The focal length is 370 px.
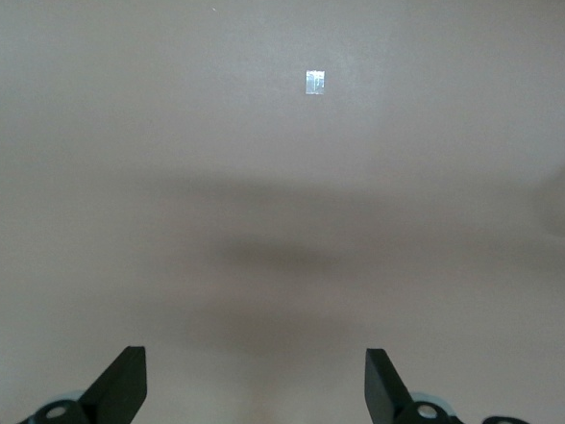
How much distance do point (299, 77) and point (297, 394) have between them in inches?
19.93

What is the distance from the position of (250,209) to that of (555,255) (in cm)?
46.4

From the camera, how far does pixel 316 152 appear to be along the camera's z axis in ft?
1.734

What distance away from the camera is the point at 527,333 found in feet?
1.923

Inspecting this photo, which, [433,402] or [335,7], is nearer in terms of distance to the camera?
[335,7]

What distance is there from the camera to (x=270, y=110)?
1.692 ft

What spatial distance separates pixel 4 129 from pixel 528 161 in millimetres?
750

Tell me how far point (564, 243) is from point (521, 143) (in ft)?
0.562

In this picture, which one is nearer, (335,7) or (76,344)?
(335,7)

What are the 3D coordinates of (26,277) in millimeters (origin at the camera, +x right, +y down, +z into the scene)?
(-415, 106, 595)

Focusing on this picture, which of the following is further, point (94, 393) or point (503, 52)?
point (503, 52)

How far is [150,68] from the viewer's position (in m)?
0.508

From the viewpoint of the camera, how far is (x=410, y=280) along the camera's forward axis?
572mm

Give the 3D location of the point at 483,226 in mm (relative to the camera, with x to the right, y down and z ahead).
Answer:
(297, 21, 549)

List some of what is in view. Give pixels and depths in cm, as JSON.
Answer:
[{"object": "table", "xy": [255, 364], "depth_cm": 61.5}, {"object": "small pale tag", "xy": [316, 82], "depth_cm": 50.2}]

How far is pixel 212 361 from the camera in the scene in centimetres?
61.7

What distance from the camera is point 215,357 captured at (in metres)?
0.615

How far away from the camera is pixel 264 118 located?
0.518 m
